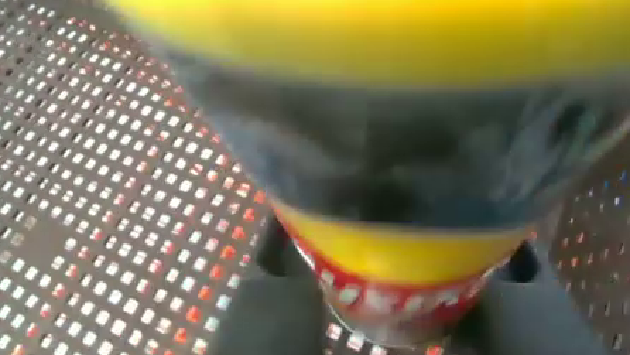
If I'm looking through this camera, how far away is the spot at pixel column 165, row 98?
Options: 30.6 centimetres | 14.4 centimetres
30.6 centimetres
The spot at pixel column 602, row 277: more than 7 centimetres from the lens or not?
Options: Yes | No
Yes
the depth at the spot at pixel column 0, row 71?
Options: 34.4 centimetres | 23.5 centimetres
34.4 centimetres
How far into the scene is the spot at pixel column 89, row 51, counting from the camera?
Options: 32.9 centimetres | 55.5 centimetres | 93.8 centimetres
32.9 centimetres
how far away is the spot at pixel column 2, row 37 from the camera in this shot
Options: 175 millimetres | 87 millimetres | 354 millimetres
354 millimetres
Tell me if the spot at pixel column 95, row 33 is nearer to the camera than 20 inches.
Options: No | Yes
Yes
